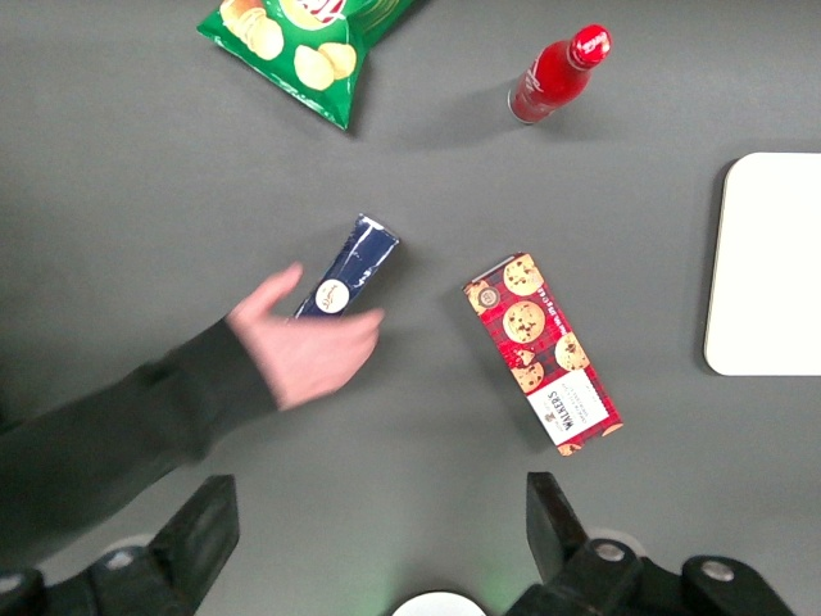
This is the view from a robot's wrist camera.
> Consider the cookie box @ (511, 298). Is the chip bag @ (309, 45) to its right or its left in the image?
left
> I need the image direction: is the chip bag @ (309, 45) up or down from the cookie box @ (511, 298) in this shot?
up
